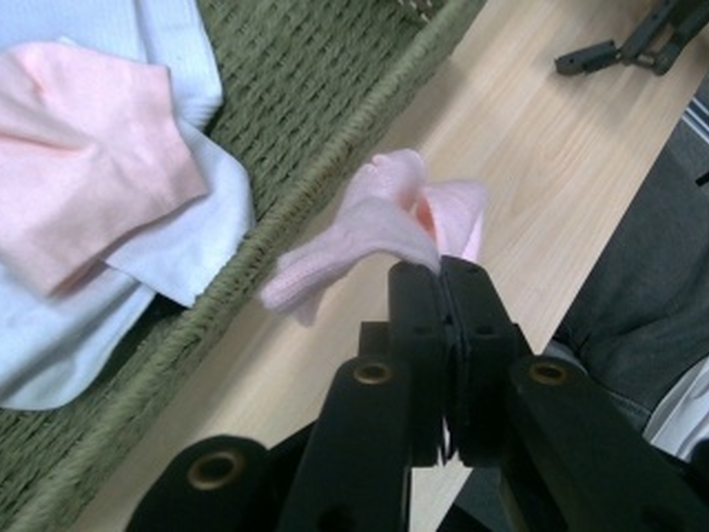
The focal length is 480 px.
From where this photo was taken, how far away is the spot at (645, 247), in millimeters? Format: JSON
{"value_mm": 414}

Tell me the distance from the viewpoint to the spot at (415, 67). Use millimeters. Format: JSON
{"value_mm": 194}

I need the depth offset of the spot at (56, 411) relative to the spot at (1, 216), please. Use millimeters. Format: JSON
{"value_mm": 35}

